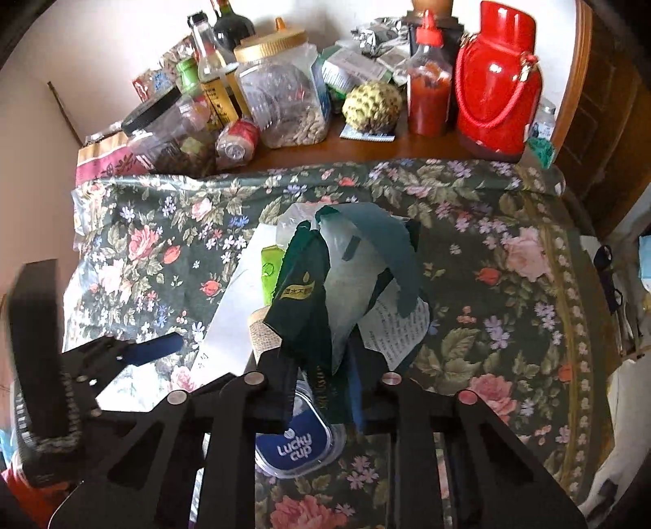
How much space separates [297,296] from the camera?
99mm

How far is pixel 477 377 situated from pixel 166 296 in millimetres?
310

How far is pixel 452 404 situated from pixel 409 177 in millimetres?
218

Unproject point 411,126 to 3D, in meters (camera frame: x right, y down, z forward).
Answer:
(0.126, -0.192, 0.281)

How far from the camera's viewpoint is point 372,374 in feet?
0.261

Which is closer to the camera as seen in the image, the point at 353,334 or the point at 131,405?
the point at 353,334

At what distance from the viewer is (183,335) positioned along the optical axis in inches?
8.58

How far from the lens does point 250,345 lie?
0.586 feet

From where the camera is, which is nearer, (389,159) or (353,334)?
(353,334)

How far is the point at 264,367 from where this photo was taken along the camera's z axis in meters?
0.086

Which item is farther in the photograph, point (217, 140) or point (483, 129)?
point (217, 140)

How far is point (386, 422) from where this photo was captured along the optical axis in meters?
0.063

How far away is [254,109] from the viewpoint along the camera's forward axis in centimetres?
27.0

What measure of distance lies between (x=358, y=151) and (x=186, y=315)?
27.2 cm

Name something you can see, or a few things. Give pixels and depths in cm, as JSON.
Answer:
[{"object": "floral table", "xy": [509, 285], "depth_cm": 17.1}, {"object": "dark green wrapper", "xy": [309, 293], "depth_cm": 9.9}]

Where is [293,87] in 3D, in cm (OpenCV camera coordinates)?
(-2.9, -21.3, 23.7)

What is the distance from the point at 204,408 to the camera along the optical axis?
0.218ft

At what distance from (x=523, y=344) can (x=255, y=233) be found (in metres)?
0.260
